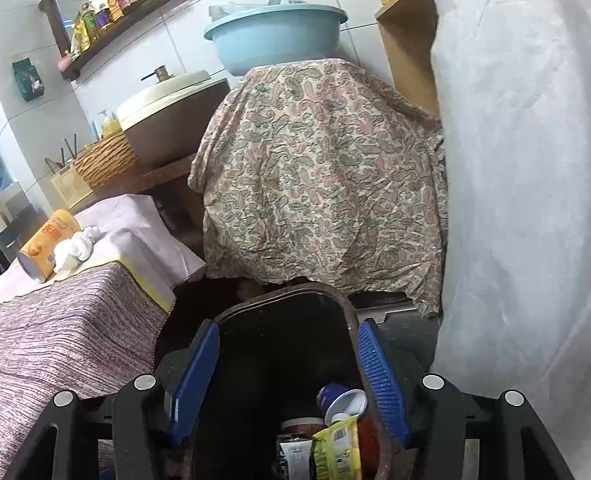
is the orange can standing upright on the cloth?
No, the orange can is tipped over on its side.

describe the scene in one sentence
A two-jaw gripper with blue pads is over a dark bin with a few containers and packets in it, in a cluttered tiled room with a patterned cloth draped over something at the back.

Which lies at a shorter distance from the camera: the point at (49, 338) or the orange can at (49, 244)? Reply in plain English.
Should be the point at (49, 338).

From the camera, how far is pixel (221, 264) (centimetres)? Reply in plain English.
Its depth is about 76.6 centimeters.

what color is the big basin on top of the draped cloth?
light blue

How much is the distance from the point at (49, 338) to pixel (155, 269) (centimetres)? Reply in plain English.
~16.5 centimeters

